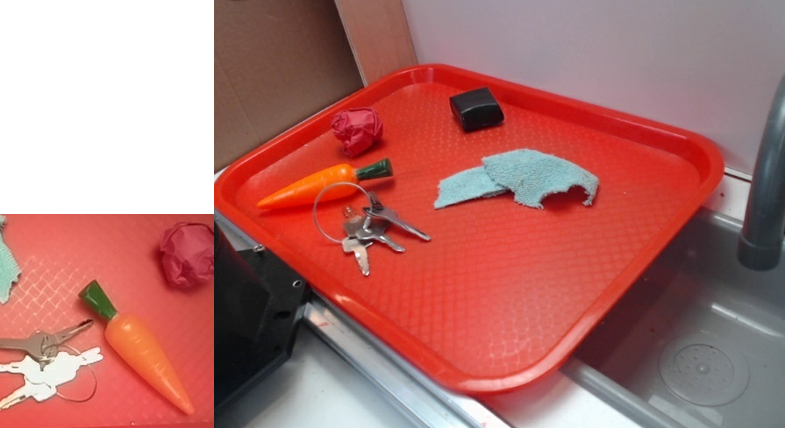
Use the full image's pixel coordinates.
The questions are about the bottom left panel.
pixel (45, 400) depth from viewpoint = 27.1 cm
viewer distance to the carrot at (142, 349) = 27.0 cm
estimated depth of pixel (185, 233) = 27.9 cm
